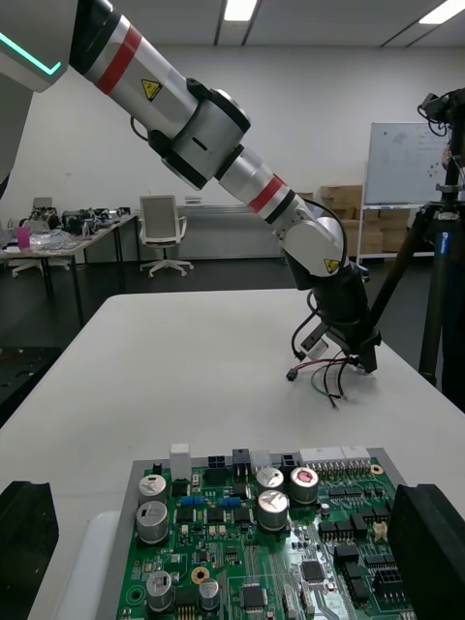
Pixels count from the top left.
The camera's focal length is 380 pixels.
As far as I can tell, point (59, 315) is 3.35 meters from the camera.
In this image, the depth of point (57, 91) is roughly 4.43 meters.
The segment joining point (57, 91) and point (28, 179) has a length of 1.08 meters.
The distance between the lens and point (29, 123) is 4.47 meters.
